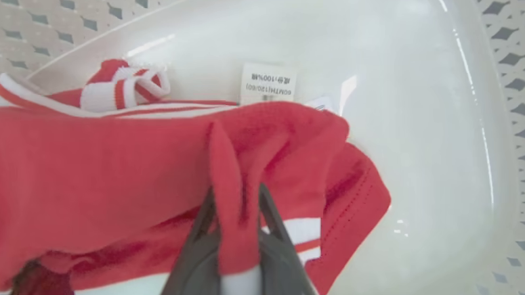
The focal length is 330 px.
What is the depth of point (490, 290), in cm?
15.1
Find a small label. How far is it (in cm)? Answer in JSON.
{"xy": [267, 79], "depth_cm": 19.4}
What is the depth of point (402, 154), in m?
0.21
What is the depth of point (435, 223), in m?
0.20
